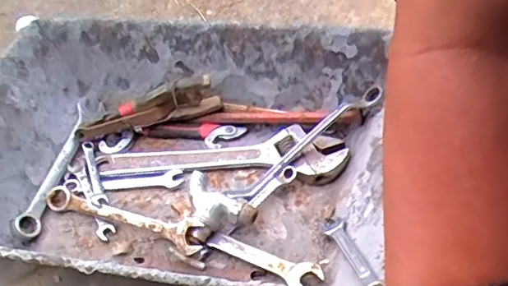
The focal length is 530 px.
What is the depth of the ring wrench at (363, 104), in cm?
56.4
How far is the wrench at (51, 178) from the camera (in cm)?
60.9
